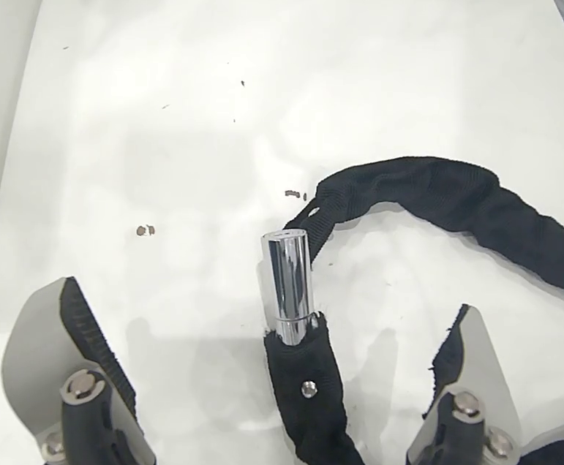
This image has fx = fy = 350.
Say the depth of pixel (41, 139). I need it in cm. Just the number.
20.1

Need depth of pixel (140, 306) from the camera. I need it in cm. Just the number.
16.7

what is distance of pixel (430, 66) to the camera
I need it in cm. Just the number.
23.4

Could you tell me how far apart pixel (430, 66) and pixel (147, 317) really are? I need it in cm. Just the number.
22.5

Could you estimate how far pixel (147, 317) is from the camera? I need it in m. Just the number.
0.165

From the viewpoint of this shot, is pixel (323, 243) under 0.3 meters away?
yes

